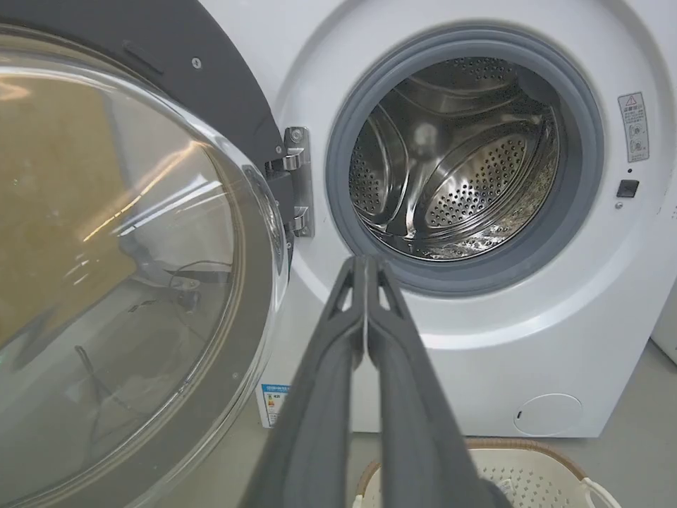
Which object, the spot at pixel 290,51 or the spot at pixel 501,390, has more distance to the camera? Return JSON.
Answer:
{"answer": "spot at pixel 501,390"}
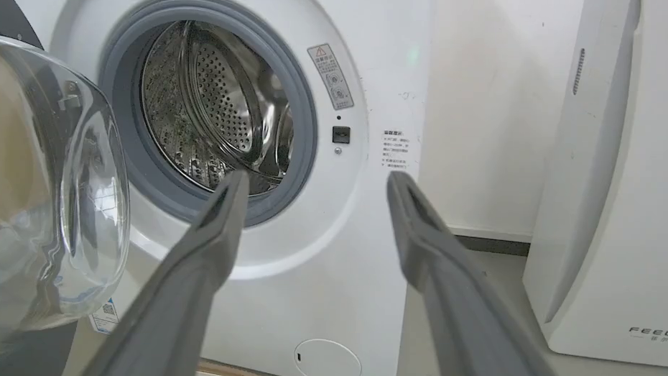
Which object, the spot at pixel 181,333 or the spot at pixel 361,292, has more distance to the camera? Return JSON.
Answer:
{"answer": "spot at pixel 361,292"}
